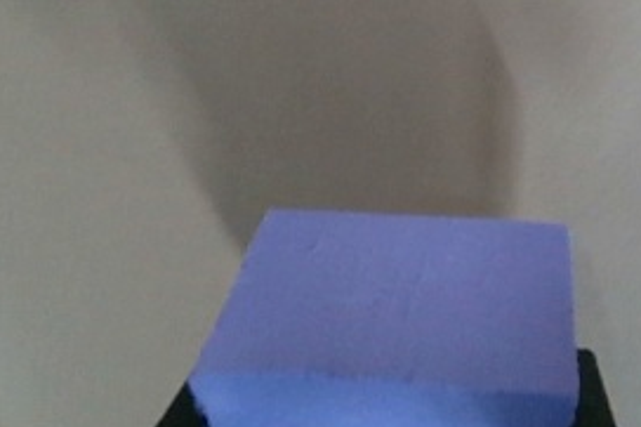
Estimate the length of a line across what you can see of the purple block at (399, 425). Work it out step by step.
Real size ≈ 5.1 cm
Edges: (213, 425), (569, 425)
Size in the image = 569 - 213 = 356 px
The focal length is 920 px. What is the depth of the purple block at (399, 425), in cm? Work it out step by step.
Distance from the camera = focal length × real size / size in the image = 920 × 5.1 / 356 = 13.2 cm
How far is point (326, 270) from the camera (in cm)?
15.4
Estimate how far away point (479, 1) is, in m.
0.20
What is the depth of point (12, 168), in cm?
23.2
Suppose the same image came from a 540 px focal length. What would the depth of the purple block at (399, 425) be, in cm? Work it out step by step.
Distance from the camera = focal length × real size / size in the image = 540 × 5.1 / 356 = 7.7 cm
